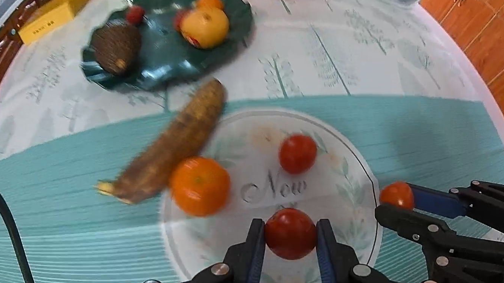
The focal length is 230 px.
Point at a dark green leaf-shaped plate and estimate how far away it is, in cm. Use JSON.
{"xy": [167, 56], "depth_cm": 22.8}
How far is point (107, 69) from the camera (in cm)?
17.8
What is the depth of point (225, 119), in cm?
21.8
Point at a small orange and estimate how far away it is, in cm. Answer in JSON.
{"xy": [198, 183], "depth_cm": 15.4}
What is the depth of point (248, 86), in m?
0.238
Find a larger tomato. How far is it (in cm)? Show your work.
Pixel: (291, 235)
Endpoints: (273, 251), (308, 217)
Apparent span = √((308 − 273)² + (251 − 217)²) = 49 px
True span ≈ 2.5 cm
Depth = focal length × true span / apparent span = 230 × 2.5 / 49 = 11.7 cm
